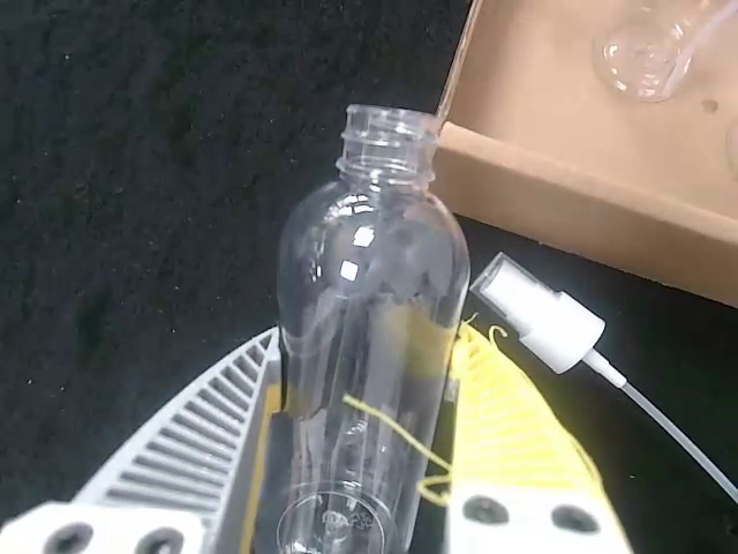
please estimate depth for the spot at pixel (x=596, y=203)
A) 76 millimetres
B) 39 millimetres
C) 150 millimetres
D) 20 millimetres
C) 150 millimetres

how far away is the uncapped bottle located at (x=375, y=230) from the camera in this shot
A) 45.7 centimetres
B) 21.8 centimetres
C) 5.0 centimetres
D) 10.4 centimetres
D) 10.4 centimetres

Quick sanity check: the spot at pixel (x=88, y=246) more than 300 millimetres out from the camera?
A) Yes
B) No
B) No

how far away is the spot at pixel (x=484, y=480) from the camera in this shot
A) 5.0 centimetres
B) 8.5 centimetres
B) 8.5 centimetres

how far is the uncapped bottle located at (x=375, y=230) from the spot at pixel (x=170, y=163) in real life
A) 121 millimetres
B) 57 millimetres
A) 121 millimetres

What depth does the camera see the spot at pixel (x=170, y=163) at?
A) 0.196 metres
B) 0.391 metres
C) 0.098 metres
A) 0.196 metres

